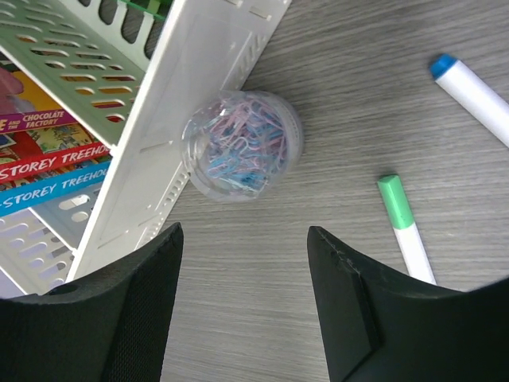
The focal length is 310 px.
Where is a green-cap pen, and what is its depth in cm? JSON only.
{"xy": [402, 219], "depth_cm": 18.0}
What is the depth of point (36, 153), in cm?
16.0
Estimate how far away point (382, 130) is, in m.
0.18
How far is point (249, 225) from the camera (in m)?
0.24
